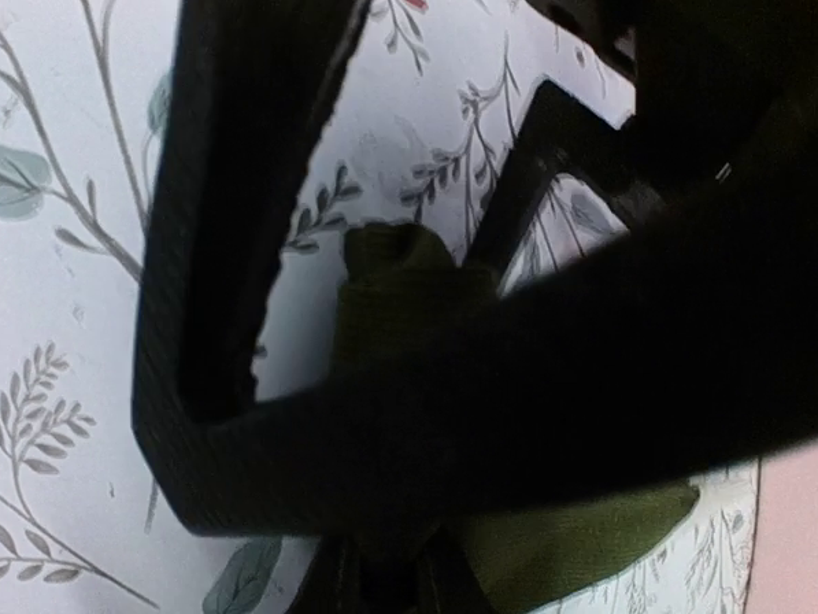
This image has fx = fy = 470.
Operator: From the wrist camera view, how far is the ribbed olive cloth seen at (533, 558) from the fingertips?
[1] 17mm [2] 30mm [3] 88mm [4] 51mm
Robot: [4] 51mm
